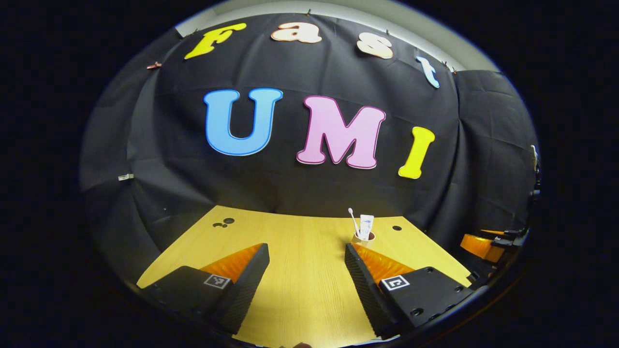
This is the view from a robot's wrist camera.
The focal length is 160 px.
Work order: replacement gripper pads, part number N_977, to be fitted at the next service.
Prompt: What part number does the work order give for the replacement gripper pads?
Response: N_977

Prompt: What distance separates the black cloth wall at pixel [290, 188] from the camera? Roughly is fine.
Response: 663 mm

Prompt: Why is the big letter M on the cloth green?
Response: The big letter M isn't green; it is pink.

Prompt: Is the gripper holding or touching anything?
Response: No, its jaws are open and empty

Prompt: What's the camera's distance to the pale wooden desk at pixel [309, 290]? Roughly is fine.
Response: 304 mm

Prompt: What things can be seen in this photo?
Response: Gripper jaws, wooden table, toothbrush and tube in a cup, black cloth, colourful letters

